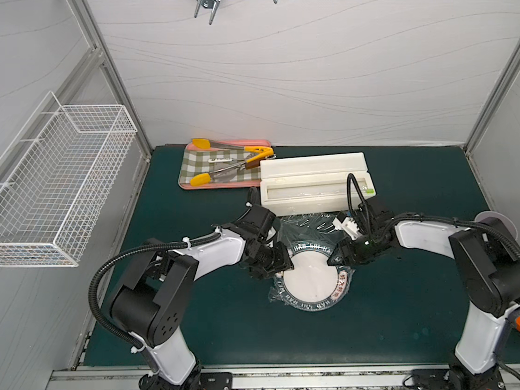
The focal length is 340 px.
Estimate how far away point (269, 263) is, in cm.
80.9
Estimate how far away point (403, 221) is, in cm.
69.6
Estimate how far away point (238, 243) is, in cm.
66.0
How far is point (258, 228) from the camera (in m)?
0.76
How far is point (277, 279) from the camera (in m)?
0.89
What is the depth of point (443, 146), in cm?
128.2
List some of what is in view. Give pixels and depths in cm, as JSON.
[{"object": "pink tray checkered cloth", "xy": [222, 165], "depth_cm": 117.2}, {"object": "white wire basket", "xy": [36, 206], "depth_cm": 68.0}, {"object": "yellow handled tongs", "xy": [253, 156], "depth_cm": 116.4}]
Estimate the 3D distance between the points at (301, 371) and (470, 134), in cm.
98.0
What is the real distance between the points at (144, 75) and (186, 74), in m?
0.13
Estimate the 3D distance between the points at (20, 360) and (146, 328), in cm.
43.4
